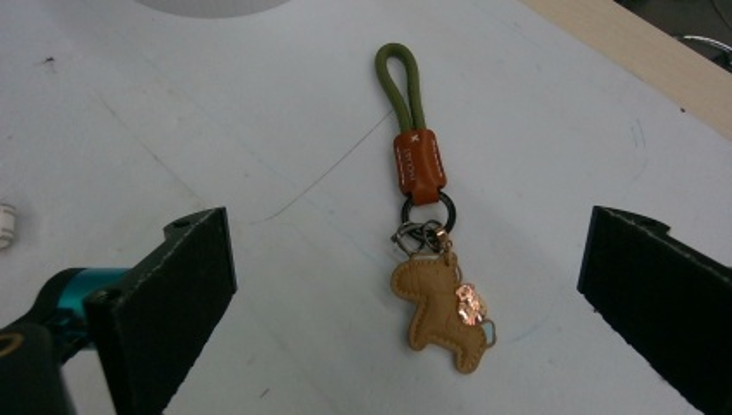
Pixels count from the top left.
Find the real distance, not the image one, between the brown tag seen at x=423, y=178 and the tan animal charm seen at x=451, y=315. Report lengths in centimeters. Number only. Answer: 6.7
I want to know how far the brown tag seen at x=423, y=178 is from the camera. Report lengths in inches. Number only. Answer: 7.5
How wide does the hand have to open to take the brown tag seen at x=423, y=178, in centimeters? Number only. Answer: 2.2
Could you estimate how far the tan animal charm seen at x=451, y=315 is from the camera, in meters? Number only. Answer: 0.171
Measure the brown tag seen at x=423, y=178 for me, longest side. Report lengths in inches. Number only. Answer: 1.6
